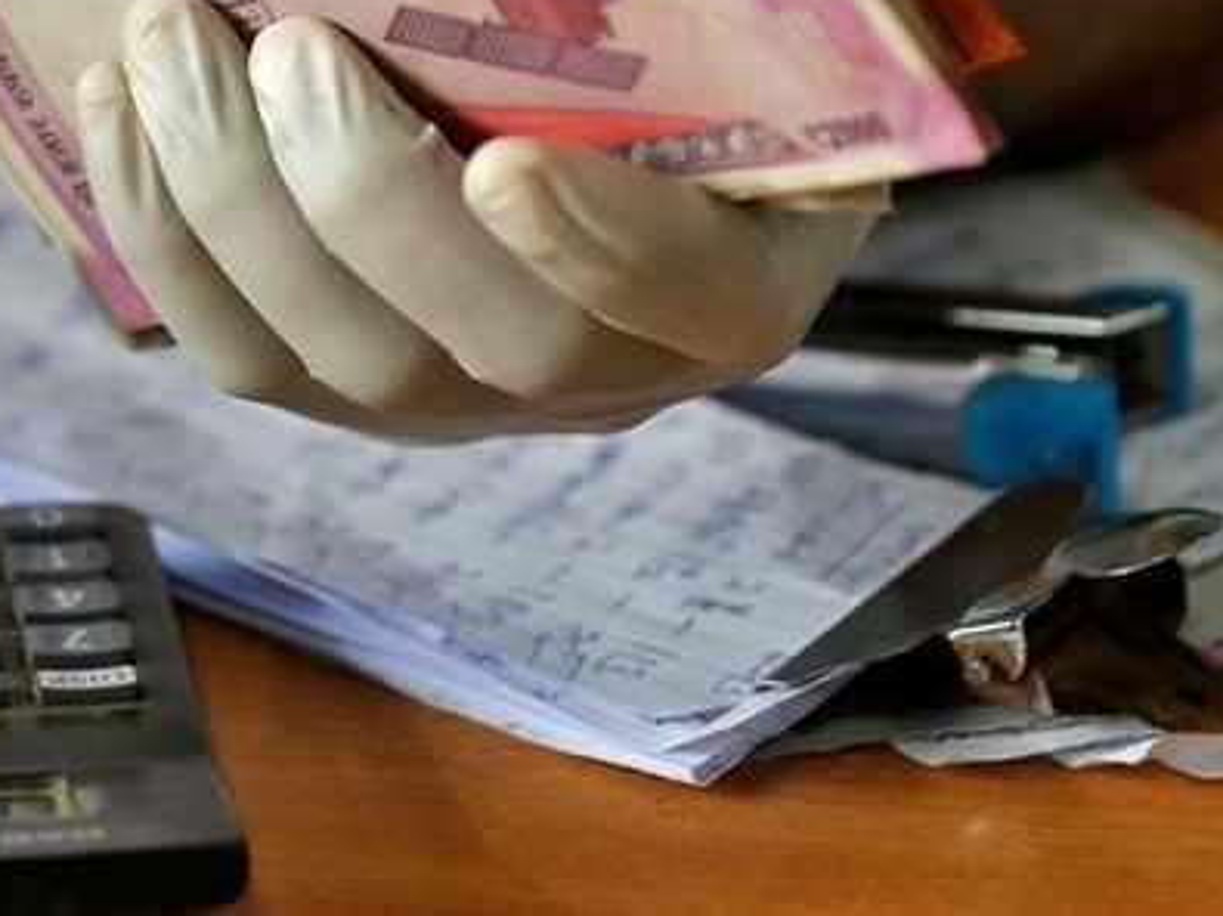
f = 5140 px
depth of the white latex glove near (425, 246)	740 mm.
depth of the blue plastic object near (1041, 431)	843 mm.
